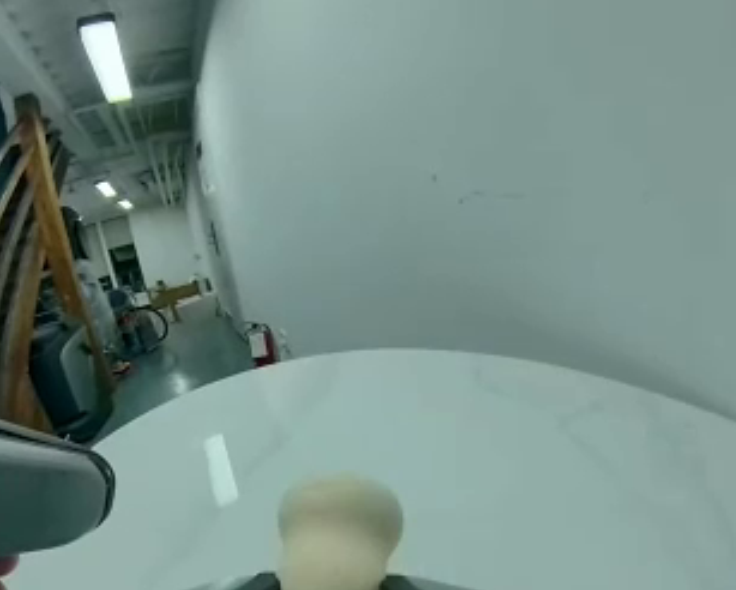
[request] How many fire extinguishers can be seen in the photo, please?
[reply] There is one fire extinguisher.
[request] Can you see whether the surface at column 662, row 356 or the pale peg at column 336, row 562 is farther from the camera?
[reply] The surface at column 662, row 356
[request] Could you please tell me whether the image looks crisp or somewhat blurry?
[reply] Somewhat blurry
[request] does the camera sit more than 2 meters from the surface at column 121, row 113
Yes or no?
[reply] Yes
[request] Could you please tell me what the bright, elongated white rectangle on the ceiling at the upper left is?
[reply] A ceiling light
